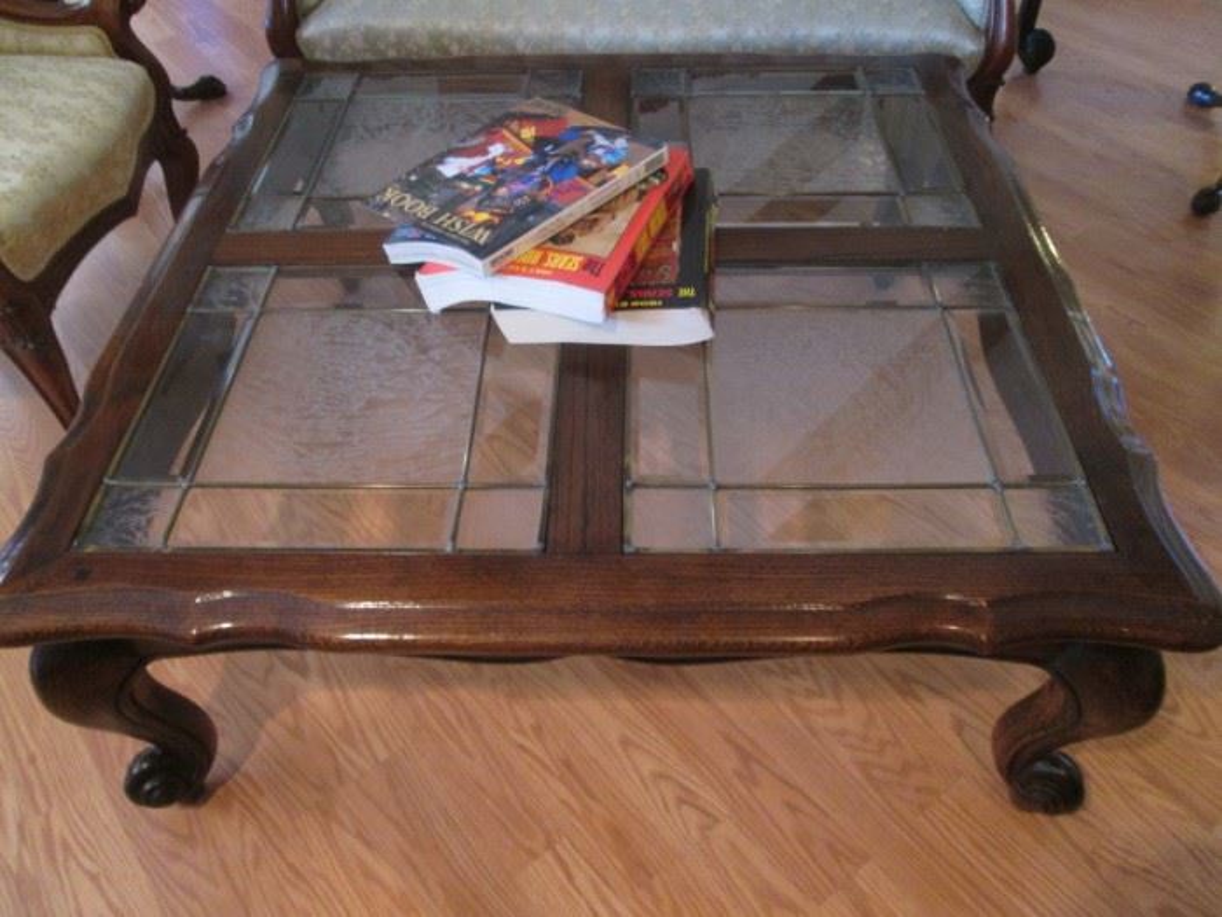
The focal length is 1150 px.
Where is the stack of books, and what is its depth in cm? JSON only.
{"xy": [561, 229], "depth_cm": 114.2}
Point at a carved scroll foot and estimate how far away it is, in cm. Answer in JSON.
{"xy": [130, 713], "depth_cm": 115.7}
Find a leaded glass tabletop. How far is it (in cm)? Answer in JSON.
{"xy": [697, 425], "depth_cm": 108.8}
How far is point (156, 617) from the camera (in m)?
0.953
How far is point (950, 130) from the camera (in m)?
1.389
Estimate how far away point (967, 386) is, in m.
1.121
